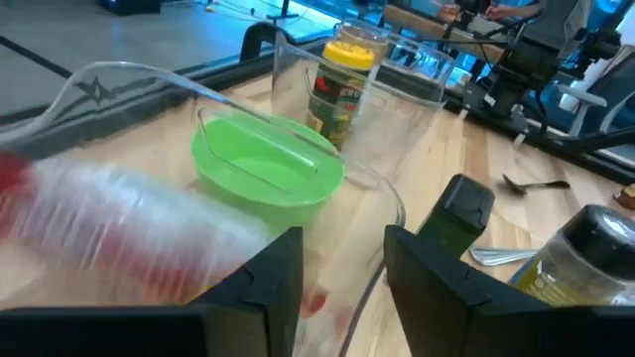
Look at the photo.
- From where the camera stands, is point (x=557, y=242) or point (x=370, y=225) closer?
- Point (x=557, y=242)
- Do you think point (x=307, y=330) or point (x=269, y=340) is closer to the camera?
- Point (x=269, y=340)
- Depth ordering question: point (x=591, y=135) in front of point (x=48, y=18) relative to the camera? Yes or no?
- Yes
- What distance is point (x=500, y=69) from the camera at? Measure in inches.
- 21.9 inches
